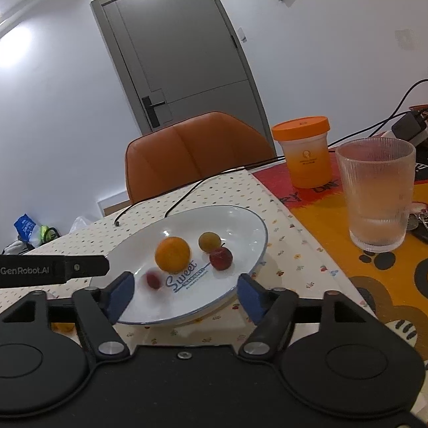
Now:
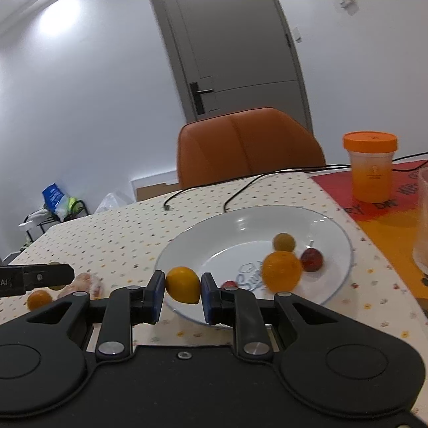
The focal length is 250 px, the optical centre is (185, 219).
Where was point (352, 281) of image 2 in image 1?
[277, 268]
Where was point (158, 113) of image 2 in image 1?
[115, 132]
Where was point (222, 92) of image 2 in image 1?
[174, 103]
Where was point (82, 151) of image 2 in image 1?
[47, 179]
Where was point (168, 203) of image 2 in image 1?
[118, 220]
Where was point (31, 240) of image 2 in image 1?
hidden
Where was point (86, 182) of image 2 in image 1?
[55, 209]
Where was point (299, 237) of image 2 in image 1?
[222, 233]
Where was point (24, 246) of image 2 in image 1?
hidden
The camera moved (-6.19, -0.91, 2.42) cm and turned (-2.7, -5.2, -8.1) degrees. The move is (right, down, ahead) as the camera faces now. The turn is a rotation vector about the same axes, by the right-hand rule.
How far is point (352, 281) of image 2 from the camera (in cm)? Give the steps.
Same point in image 1: (277, 268)
Lens distortion: too large to triangulate
Estimated depth: about 20.2 cm
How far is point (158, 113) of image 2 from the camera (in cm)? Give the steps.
Same point in image 1: (115, 132)
Lens distortion: too large to triangulate
Estimated depth: about 162.4 cm
